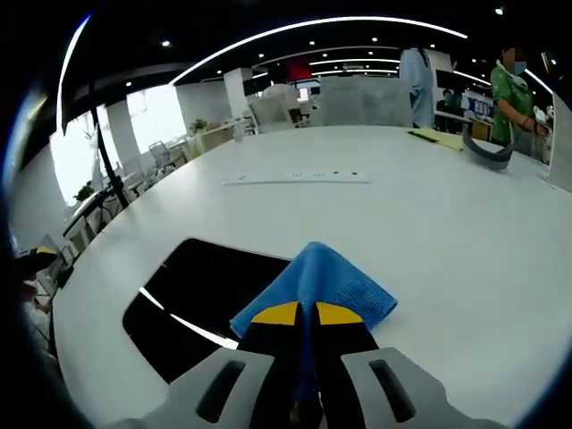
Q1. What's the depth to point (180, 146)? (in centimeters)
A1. Around 332.1 cm.

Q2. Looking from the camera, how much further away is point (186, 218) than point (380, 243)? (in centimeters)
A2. About 11.6 cm further away.

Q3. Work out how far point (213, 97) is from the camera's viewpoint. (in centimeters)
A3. Somewhere near 461.8 cm.

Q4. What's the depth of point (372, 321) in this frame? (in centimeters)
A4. The depth is 10.2 cm.

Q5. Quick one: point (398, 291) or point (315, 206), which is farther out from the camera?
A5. point (315, 206)

